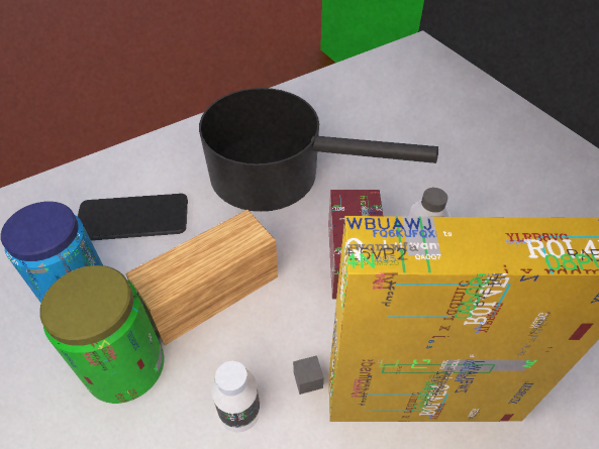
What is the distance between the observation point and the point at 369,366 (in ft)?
1.498

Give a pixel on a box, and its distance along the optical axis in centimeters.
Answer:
(473, 312), 38.4 centimeters

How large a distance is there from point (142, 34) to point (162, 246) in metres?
2.029

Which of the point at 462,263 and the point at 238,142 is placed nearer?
the point at 462,263

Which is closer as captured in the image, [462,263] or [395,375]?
[462,263]

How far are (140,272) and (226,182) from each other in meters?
0.194

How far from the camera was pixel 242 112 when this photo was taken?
0.816 m

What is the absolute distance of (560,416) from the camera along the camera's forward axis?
56.7 centimetres

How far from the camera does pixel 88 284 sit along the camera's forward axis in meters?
0.504

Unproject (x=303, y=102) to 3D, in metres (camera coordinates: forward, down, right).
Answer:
(0.775, -0.182, 0.006)

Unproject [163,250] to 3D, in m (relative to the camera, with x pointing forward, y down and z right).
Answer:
(0.714, 0.036, -0.185)

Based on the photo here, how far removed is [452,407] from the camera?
530 millimetres

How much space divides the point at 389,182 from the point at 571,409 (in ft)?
1.283

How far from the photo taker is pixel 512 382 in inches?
19.00

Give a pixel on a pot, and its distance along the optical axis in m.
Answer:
(273, 138), 0.856 m

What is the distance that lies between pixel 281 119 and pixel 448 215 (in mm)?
322

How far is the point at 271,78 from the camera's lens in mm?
2233

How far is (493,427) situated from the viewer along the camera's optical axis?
56.0cm

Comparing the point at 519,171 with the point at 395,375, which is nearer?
the point at 395,375

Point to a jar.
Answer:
(103, 333)
